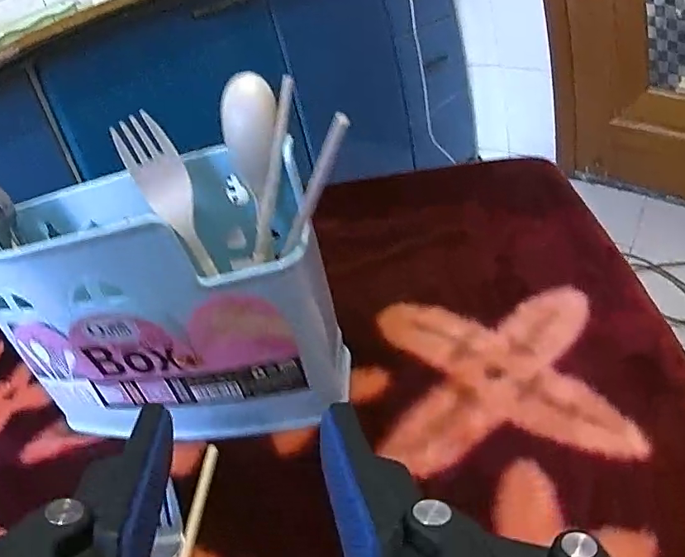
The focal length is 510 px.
Operator: Which of these is closer to the viewer: pixel 229,494 or pixel 628,208?
Robot: Should be pixel 229,494.
Operator: Which of these is closer to the viewer: pixel 669,166 or pixel 445,384?
Robot: Should be pixel 445,384.
Operator: Which of these is closer to the viewer: pixel 639,375 or pixel 411,137?
Robot: Should be pixel 639,375.
Operator: Depth estimate for pixel 415,378, please.
Robot: Depth: 11 inches.
Operator: Using depth, how far is pixel 229,494 from pixel 415,378?
Robot: My estimate is 5 inches.
Operator: How far are pixel 669,166 and pixel 411,137 from each other?
Robot: My estimate is 31 inches.
